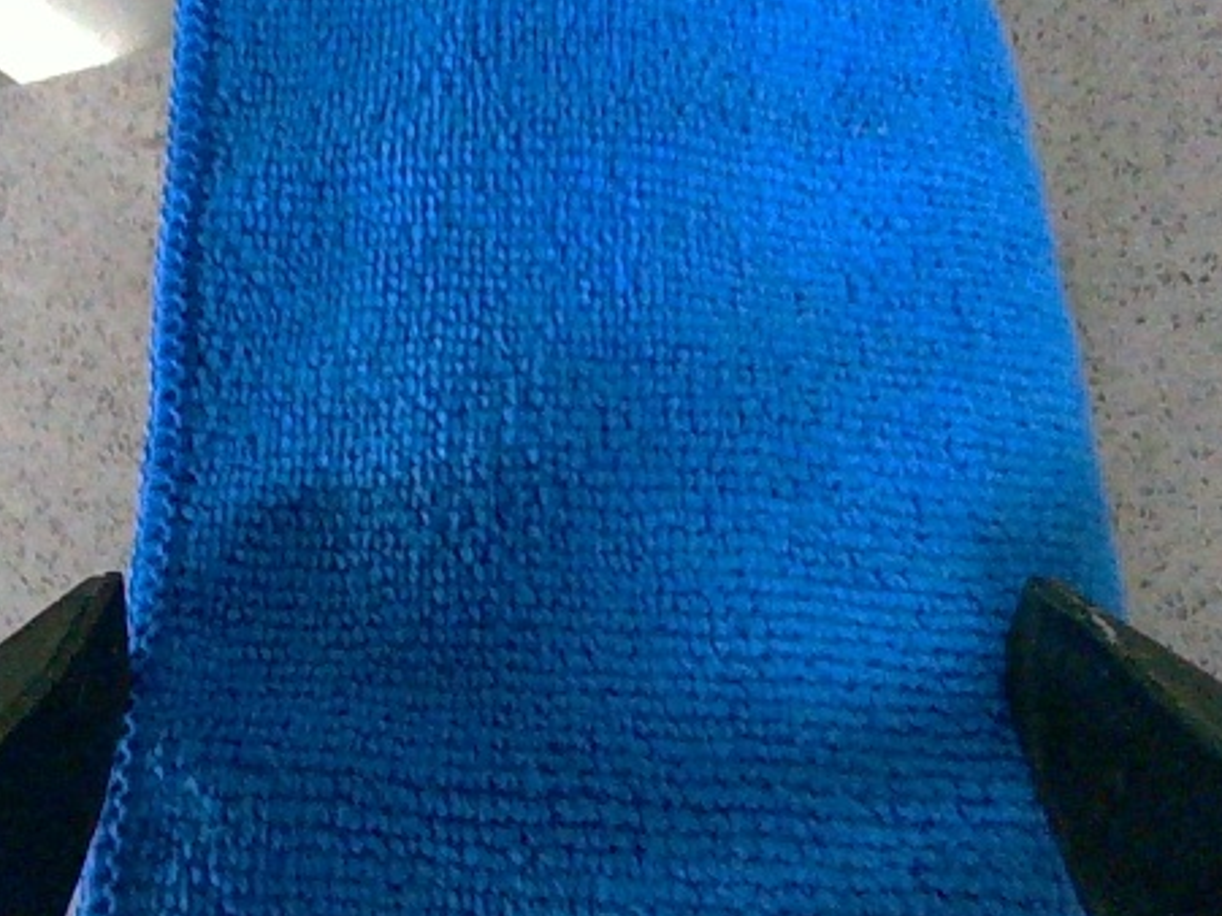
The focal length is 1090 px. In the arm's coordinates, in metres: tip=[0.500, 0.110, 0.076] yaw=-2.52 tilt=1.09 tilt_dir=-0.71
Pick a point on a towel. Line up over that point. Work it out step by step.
Towel: pixel (616, 445)
Going straight down, the gripper lands at: (552, 621)
Offset right in the picture: about 0.008 m
Offset up in the picture: about 0.015 m
Picture right, in the arm's axes = (cos(yaw), sin(yaw)) = (cos(-2.52), sin(-2.52)) = (-0.813, -0.582)
Picture up, in the arm's axes = (-sin(yaw), cos(yaw)) = (0.582, -0.813)
Move = offset right * picture right + offset up * picture up = 0.008 * (-0.813, -0.582) + 0.015 * (0.582, -0.813) = (0.002, -0.017) m
New position = tip + move = (0.500, 0.110) + (0.002, -0.017) = (0.502, 0.093) m
Length of the move = sqrt(0.002^2 + (-0.017)^2) = 0.017 m
Lined up before moving (within 0.02 m)? 0.017 < 0.02, so yes
